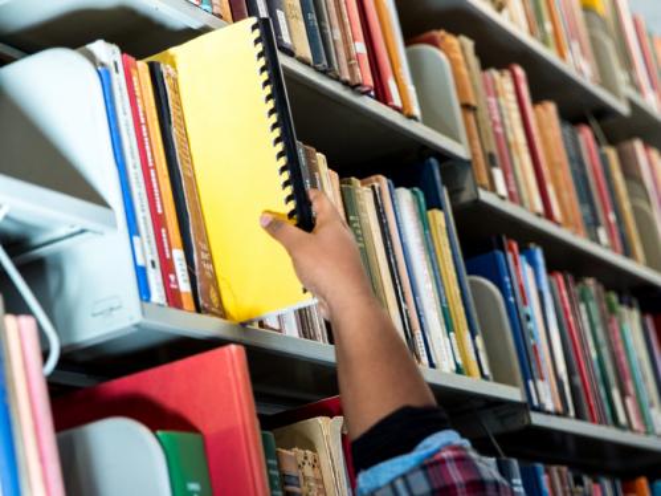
depth of the red book located at (151, 183)	1.98 meters
depth margin the beige book located at (382, 260) over the yellow cover located at (237, 167)	0.41 meters
estimated 3D distance, the yellow cover located at (237, 167) to the red book located at (151, 183)	0.11 meters
the dark blue book located at (123, 185) z distance from camera	1.94 meters
viewer distance to the green book located at (437, 279)	2.62 meters
the orange book located at (166, 188) vs the spot at pixel (433, 47) closest	the orange book located at (166, 188)
